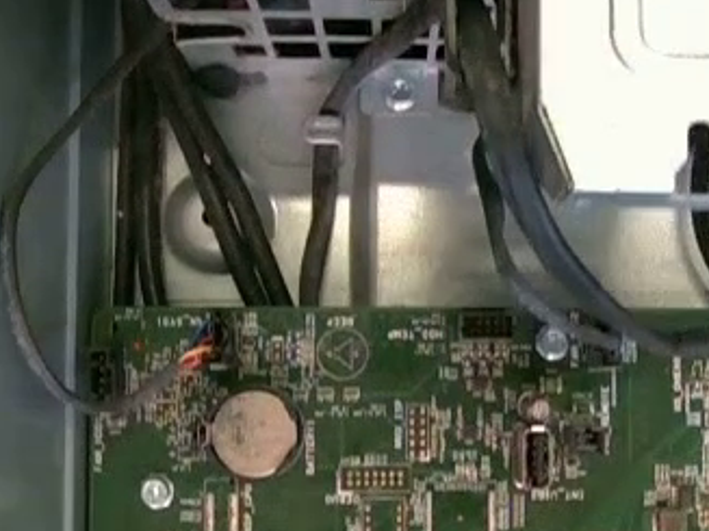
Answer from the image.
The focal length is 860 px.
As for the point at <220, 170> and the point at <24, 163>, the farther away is the point at <220, 170>.
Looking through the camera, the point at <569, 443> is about 20.0cm away.
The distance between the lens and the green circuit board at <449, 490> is 20.0cm.
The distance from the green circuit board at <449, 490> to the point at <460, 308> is 4.4cm.
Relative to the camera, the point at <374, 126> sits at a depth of 22.9cm.
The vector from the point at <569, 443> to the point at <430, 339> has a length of 4.2cm.
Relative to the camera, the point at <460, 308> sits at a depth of 20.7cm.
